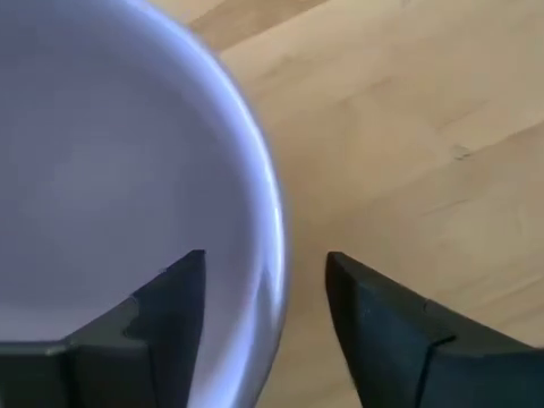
Question: How far away from the viewer does the bowl near (43, 180) sit in cm? A rough figure will do.
Answer: 13 centimetres

Question: How far away from the viewer does the point at (20, 258) sit in cm? A rough figure will do.
Answer: 13 centimetres

Question: How far away from the viewer does the point at (359, 266) sit in cm? A rough figure will do.
Answer: 10 centimetres

Question: How far away from the viewer does the point at (48, 274) sit in cm? A rough figure will do.
Answer: 14 centimetres

